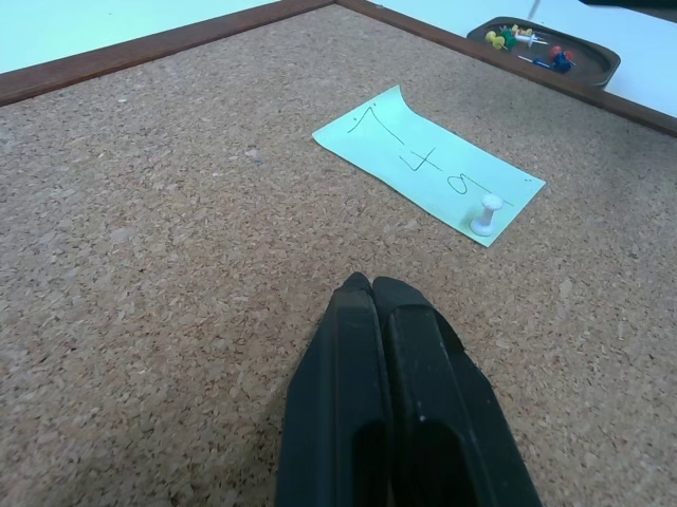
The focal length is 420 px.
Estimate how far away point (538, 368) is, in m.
0.10
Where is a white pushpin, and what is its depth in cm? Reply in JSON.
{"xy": [492, 203], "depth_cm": 12.4}
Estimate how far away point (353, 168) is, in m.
0.15
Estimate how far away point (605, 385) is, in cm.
10.1
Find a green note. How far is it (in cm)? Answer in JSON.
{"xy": [440, 171], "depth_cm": 15.2}
